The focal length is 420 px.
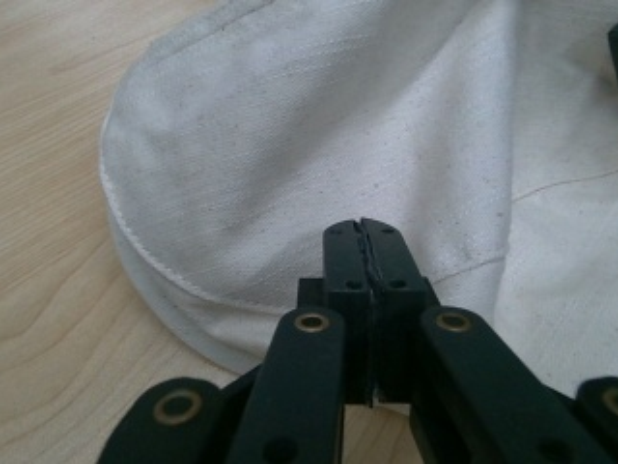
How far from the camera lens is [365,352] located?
0.262 feet

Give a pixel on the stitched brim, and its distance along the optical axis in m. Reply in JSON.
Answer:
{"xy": [145, 248], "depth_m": 0.111}

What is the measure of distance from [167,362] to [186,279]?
2.9cm

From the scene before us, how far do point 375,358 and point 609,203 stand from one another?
0.12 meters

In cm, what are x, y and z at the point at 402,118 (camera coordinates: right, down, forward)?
(2.4, -2.9, 10.8)

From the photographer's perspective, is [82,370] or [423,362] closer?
[423,362]

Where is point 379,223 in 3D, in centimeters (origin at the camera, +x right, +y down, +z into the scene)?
(1.7, -0.2, 10.1)

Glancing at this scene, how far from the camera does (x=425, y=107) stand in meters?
0.11

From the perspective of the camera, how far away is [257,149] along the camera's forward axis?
114 mm

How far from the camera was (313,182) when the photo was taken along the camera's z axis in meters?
0.10

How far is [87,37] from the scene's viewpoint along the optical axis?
8.26 inches

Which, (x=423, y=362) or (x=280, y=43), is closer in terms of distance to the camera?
(x=423, y=362)

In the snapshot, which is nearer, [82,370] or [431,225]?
[431,225]

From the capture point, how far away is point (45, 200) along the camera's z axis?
0.16 meters

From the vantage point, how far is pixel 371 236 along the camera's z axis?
95 millimetres

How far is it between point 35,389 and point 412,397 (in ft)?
0.35

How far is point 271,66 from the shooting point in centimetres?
11.3

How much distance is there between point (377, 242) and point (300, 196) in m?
0.02
